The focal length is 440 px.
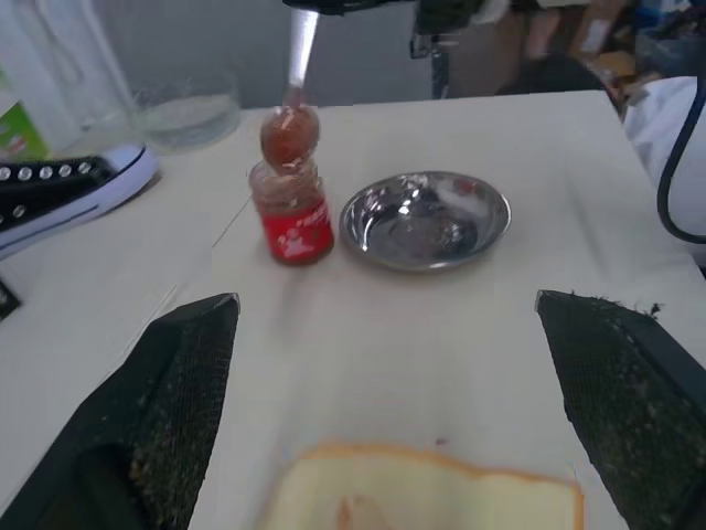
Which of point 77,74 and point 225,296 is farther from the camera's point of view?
point 77,74

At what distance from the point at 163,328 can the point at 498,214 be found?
320mm

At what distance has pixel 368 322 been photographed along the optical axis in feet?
1.01

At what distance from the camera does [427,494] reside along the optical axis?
204mm

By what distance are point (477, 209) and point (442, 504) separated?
0.24 m

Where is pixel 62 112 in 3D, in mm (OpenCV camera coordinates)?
(-398, -213, 587)

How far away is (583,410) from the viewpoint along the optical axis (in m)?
0.08

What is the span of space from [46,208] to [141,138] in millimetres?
207

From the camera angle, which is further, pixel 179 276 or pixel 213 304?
pixel 179 276

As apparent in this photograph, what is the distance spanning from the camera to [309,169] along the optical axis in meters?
0.33

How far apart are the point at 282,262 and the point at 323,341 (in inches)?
3.73

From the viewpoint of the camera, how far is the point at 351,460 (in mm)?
223

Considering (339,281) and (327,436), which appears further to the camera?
(339,281)

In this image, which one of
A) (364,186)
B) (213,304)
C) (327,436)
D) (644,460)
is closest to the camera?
(644,460)

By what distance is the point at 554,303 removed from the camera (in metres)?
0.10

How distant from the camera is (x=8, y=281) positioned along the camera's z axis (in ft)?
1.36

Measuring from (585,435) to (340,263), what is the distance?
0.946 ft

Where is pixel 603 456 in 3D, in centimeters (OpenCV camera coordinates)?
(4.4, 3.3, 7.5)

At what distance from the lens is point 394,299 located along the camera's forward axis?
1.054 ft

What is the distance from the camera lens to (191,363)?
72 mm

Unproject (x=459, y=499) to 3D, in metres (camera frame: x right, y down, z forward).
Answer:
(0.049, 0.108, 0.200)

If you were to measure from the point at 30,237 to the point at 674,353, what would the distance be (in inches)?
21.72

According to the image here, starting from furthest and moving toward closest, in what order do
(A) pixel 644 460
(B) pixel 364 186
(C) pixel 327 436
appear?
(B) pixel 364 186, (C) pixel 327 436, (A) pixel 644 460
